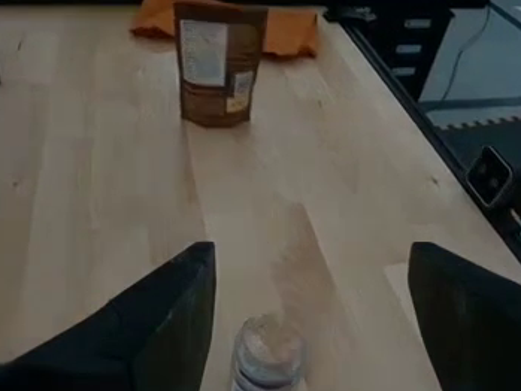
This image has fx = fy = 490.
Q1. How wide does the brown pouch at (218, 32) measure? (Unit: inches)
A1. 2.8 in

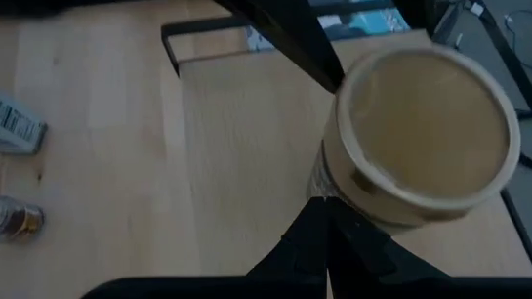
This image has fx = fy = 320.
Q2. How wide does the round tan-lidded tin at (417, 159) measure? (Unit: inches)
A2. 2.3 in

